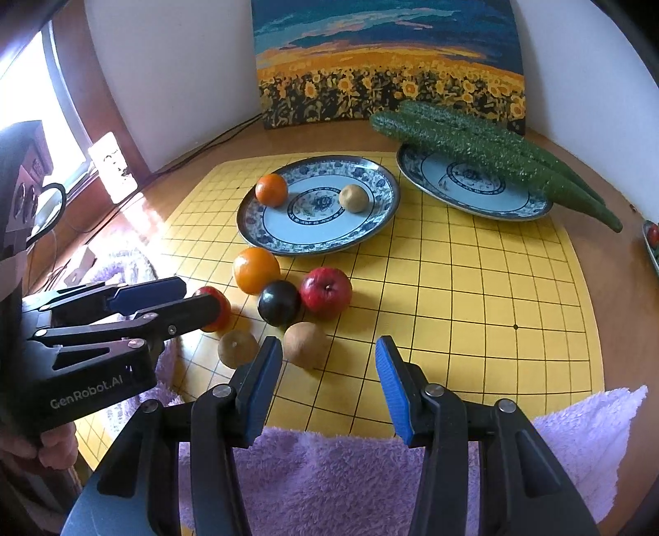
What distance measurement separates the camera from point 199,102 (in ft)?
1.296

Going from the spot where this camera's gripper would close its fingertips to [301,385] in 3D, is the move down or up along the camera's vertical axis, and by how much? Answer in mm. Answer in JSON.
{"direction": "down", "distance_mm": 26}

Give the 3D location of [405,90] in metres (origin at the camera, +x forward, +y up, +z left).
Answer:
(0.323, 0.309, -0.124)

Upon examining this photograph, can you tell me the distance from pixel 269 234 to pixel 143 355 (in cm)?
15.4

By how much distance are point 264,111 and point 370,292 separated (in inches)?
16.80

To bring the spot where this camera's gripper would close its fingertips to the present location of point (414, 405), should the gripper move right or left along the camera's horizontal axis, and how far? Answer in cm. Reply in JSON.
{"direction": "right", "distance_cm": 2.6}

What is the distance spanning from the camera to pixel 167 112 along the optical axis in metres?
0.376

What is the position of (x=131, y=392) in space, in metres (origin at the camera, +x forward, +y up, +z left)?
(0.063, -0.042, 0.072)

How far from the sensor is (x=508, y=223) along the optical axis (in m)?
0.183

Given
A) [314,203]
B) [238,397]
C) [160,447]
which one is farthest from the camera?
[314,203]

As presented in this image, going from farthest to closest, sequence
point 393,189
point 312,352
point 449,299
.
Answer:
point 393,189, point 449,299, point 312,352

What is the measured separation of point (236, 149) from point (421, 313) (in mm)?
408

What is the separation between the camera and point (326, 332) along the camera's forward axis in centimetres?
15.5

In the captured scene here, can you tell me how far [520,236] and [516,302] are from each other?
2.83 inches

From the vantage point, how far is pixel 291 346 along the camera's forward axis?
132 millimetres

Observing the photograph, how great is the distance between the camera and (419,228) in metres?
0.195

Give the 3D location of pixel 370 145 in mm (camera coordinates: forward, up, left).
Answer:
(305, 177, -55)

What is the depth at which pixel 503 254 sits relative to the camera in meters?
0.165

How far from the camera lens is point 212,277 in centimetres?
19.9

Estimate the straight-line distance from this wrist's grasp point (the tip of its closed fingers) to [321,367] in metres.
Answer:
0.021

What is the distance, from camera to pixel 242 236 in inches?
7.88

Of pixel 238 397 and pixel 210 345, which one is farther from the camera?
pixel 210 345

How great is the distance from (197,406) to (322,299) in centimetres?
8.9

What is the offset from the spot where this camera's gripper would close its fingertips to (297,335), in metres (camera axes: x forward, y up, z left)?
(0.003, 0.006, 0.018)

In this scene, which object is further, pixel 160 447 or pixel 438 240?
pixel 438 240

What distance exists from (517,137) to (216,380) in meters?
0.343

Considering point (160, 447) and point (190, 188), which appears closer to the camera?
point (160, 447)
